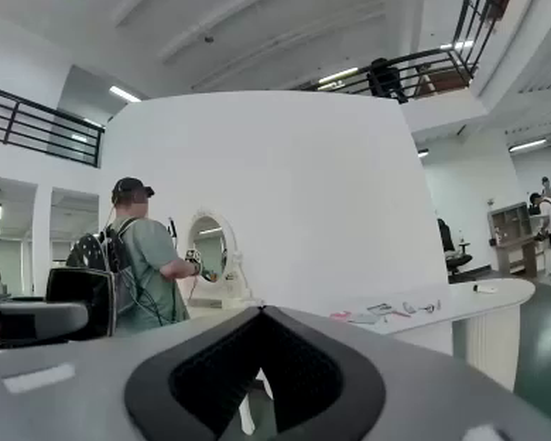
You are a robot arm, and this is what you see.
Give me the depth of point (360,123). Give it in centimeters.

Estimated at 140.0 centimeters.

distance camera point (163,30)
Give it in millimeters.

About 3612 millimeters from the camera.

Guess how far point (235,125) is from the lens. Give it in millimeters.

It's 1816 millimeters away.

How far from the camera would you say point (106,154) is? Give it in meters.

It's roughly 2.812 meters from the lens.

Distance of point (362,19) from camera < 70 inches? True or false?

false

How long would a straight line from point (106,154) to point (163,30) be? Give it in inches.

Around 140.0 inches.

